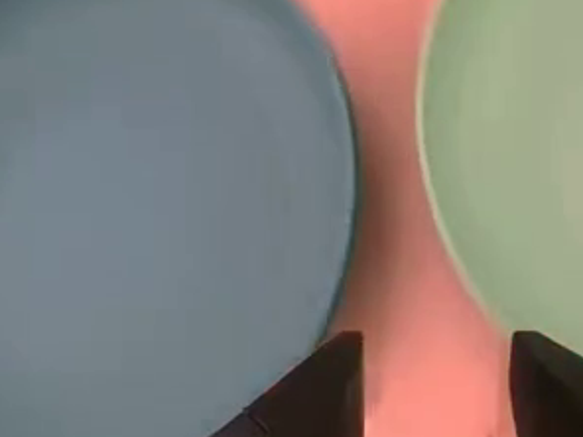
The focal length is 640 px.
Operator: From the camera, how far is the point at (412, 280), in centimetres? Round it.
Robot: Maybe 25 cm.
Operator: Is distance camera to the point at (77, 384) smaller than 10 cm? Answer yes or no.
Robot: no
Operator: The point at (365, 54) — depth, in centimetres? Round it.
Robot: Somewhere near 29 cm.
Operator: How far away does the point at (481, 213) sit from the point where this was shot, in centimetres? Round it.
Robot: 23 cm or so.
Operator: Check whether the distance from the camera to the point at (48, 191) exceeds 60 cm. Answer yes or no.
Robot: no
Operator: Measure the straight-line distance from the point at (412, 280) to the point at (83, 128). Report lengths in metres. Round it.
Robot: 0.16 m
